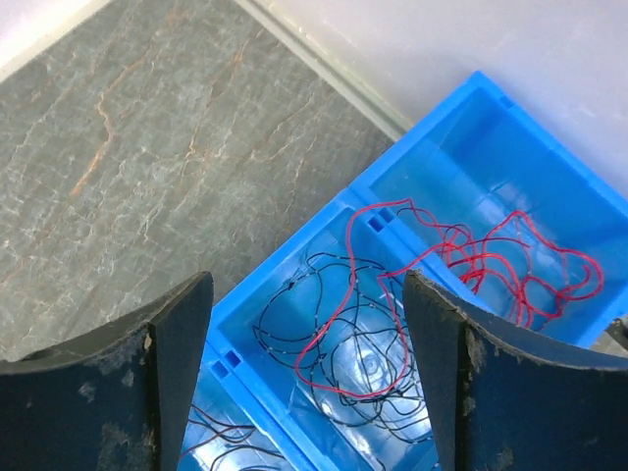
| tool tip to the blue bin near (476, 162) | 30.7 centimetres |
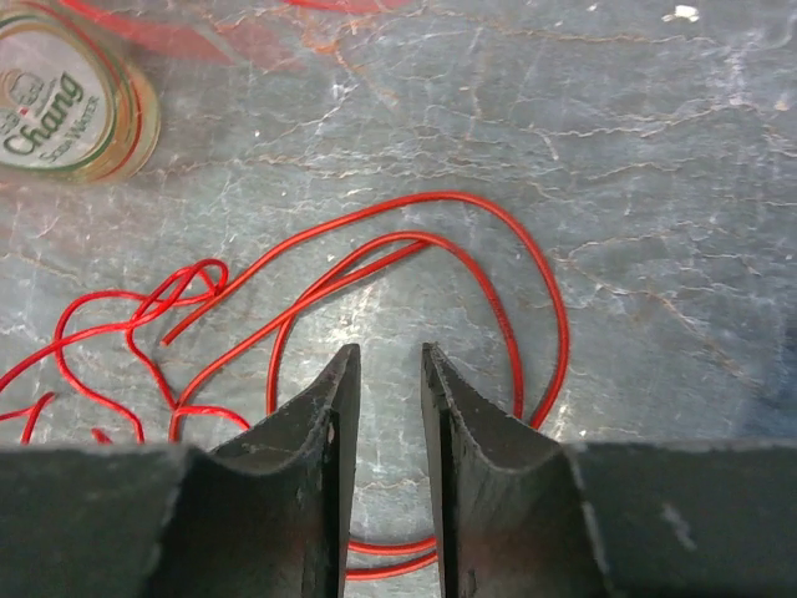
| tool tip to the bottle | 13.9 centimetres |
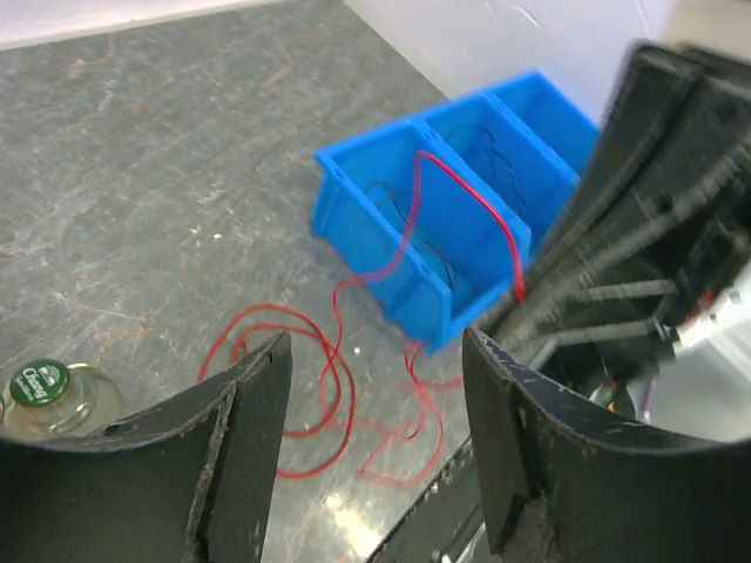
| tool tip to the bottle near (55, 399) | 20.5 centimetres |
